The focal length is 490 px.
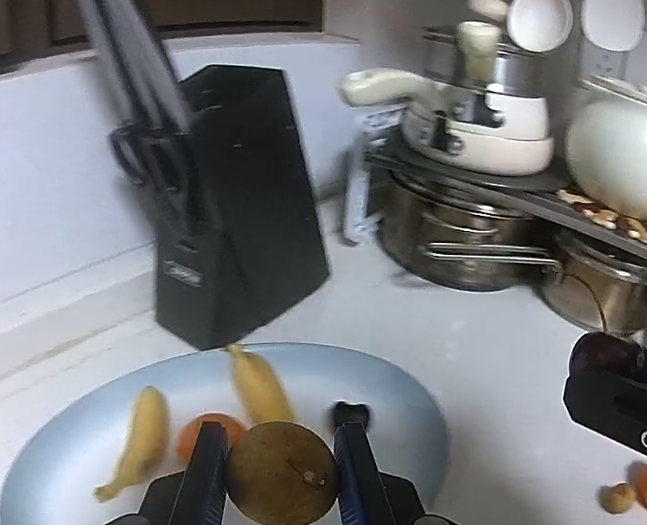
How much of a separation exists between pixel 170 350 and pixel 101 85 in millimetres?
241

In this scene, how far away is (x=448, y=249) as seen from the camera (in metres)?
0.48

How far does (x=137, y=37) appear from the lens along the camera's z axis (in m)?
0.26

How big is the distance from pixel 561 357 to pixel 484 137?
0.23 meters

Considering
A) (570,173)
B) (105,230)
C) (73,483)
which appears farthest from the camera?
(570,173)

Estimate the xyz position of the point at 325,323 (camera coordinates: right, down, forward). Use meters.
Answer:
(0.002, 0.059, 0.474)

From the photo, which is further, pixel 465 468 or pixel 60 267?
pixel 60 267

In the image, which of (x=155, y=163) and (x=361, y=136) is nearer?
(x=155, y=163)

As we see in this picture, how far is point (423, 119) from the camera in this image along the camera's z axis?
0.51m

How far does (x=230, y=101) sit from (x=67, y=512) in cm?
30.4

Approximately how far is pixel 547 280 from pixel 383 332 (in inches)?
8.39

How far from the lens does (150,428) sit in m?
0.30

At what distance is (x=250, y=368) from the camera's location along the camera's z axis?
352mm

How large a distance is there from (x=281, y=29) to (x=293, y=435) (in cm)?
56.5

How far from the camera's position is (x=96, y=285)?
42.0cm

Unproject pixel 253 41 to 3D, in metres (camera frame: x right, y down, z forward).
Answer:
(-0.070, -0.238, 0.484)

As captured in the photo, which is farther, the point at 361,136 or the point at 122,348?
the point at 361,136

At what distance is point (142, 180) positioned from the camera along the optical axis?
1.182ft

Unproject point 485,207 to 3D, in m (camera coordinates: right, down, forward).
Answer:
(0.170, -0.059, 0.494)

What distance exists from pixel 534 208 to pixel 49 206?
1.465ft

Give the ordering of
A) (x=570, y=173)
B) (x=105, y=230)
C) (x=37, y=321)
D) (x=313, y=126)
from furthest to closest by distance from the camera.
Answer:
(x=313, y=126) → (x=570, y=173) → (x=105, y=230) → (x=37, y=321)

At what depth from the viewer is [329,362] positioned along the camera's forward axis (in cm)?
39.1

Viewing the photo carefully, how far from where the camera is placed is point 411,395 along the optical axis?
0.36m
